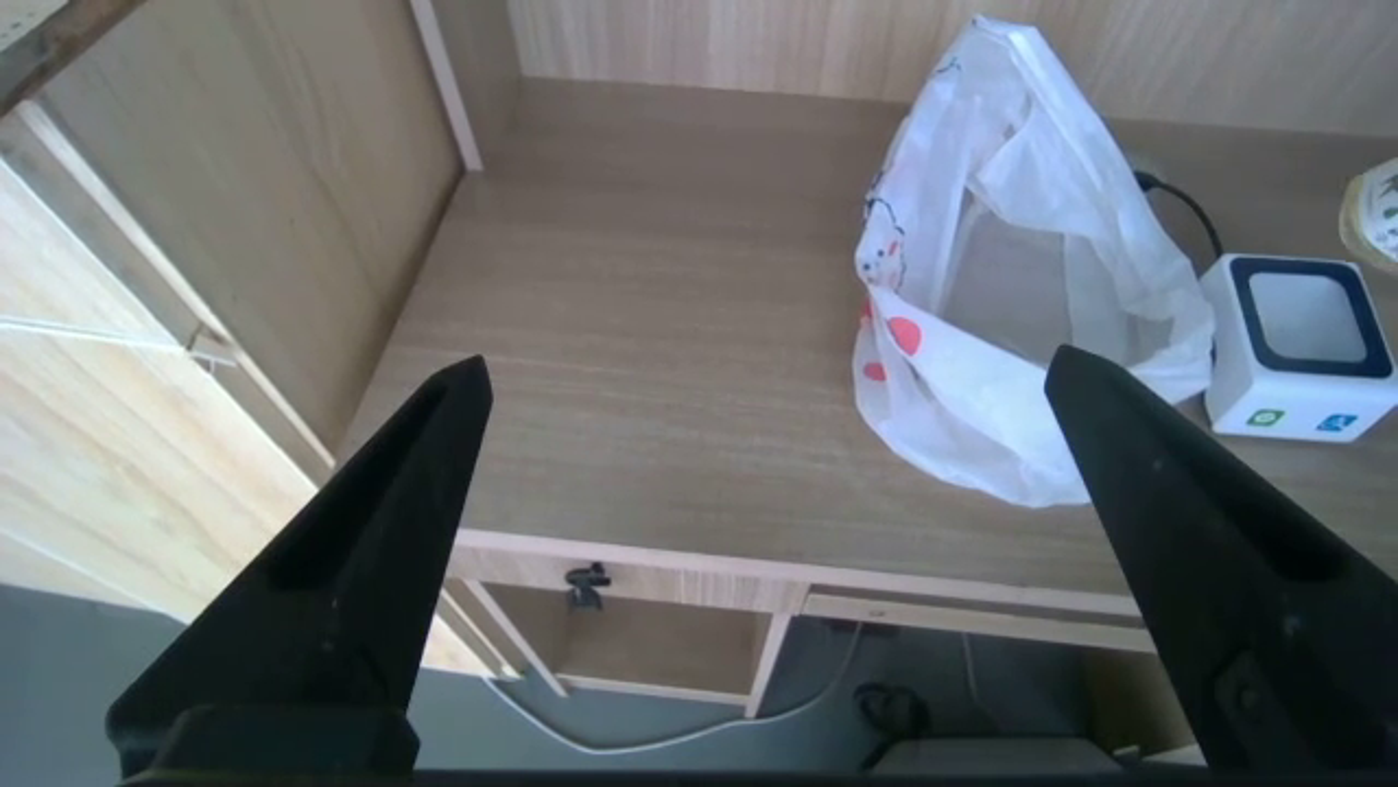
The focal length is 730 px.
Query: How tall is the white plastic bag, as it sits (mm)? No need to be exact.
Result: It's 126 mm tall.
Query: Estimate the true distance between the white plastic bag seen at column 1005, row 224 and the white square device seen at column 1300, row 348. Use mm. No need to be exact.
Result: Around 212 mm, point to point.
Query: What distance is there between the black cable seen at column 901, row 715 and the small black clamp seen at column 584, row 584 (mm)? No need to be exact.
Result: 736 mm or so.
